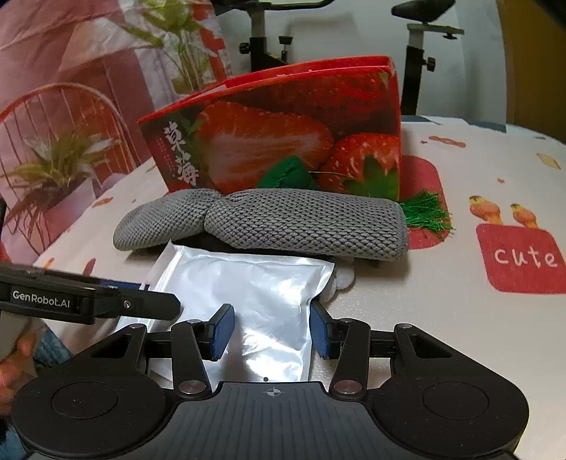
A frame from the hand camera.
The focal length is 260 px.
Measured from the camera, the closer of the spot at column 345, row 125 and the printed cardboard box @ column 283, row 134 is the spot at column 345, row 125.
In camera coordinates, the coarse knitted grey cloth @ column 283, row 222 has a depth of 17.9 cm.
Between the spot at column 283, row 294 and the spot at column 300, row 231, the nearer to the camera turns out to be the spot at column 283, row 294.
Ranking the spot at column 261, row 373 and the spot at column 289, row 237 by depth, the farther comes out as the spot at column 289, row 237.
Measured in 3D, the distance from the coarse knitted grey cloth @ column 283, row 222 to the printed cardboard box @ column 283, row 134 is 10.3 cm.
